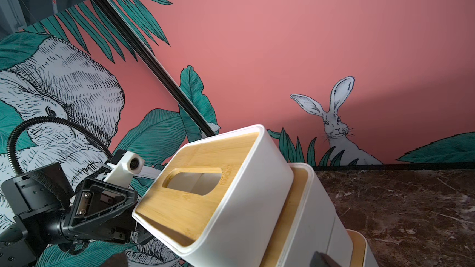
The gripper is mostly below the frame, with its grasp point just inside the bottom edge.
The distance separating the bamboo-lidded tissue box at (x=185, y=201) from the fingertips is 9.4 cm.
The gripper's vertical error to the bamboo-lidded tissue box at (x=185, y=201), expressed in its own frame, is 3.1 cm down.
